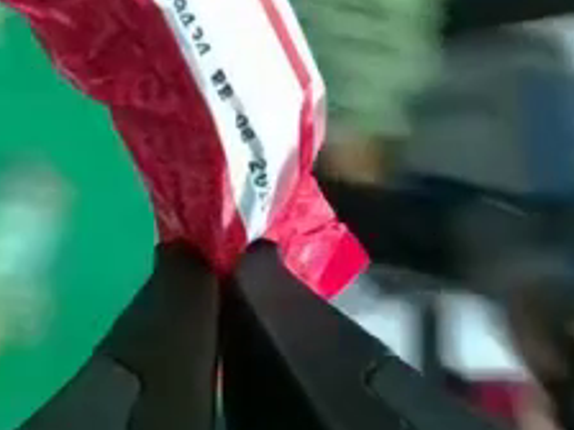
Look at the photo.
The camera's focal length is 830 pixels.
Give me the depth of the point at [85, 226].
37.5 cm
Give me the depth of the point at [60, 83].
36.2 cm
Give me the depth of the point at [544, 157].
83.7 cm
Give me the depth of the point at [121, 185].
41.5 cm
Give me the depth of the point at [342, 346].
7.6 cm
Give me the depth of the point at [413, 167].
86.2 cm
